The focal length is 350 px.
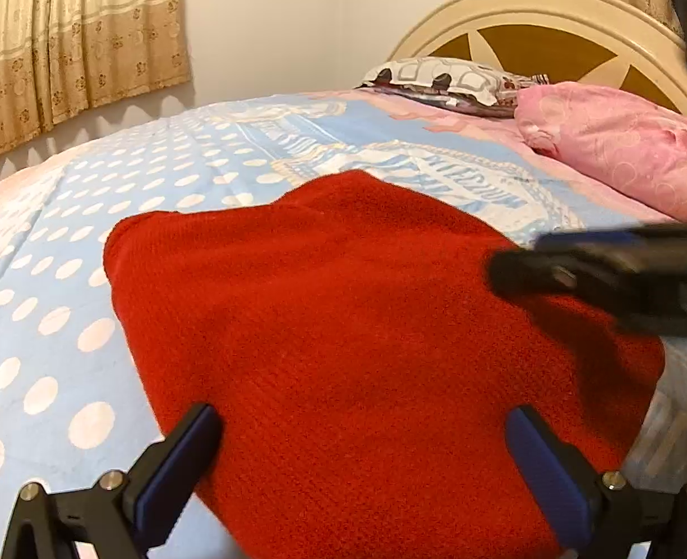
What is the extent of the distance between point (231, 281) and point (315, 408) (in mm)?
78

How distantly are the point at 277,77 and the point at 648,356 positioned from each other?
2.250 metres

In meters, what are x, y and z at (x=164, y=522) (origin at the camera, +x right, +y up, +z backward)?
(-0.048, -0.060, -0.062)

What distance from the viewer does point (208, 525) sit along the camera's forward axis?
0.332 ft

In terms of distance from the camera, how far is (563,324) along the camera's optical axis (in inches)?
4.82

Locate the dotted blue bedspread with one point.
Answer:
[35,320]

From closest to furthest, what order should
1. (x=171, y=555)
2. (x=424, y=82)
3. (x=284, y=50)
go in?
(x=171, y=555) → (x=424, y=82) → (x=284, y=50)

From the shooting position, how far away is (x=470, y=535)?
7.1 centimetres

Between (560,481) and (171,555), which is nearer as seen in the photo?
(560,481)

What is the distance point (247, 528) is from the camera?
8.2cm

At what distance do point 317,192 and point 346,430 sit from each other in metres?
0.168

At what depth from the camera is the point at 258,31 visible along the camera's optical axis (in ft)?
5.312

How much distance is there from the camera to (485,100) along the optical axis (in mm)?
779

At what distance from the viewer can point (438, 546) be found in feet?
0.229

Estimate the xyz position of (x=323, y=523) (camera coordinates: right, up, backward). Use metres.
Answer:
(-0.007, -0.067, -0.078)

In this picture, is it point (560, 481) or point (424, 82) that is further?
point (424, 82)

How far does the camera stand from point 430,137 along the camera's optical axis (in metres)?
0.553

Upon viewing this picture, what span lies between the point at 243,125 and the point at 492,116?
65.4 cm
